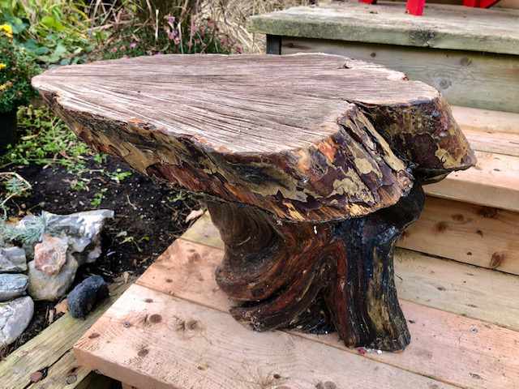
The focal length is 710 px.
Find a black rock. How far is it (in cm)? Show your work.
Location: (87, 296)
Edge pixels: (70, 314), (103, 279)
Span in the image = sqrt((103 - 70)^2 + (314 - 279)^2) = 48 px
Actual span: about 10.0 cm
Depth = focal length * actual span / span in the image = 710 * 10.0 / 48 = 147.9 cm
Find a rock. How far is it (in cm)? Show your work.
Location: (80, 232)
Edge pixels: (42, 215), (100, 240)
Span in the image = sqrt((100 - 42)^2 + (240 - 215)^2) = 63 px
Actual span: about 14.6 cm
Depth = focal length * actual span / span in the image = 710 * 14.6 / 63 = 164.5 cm
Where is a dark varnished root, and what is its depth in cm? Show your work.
Location: (317, 271)
Edge pixels: (225, 257), (393, 284)
Span in the image = sqrt((393 - 225)^2 + (284 - 257)^2) = 170 px
Actual span: about 30.0 cm
Depth = focal length * actual span / span in the image = 710 * 30.0 / 170 = 125.3 cm
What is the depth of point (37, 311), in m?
1.539
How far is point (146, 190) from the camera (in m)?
1.981
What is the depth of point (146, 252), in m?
1.729
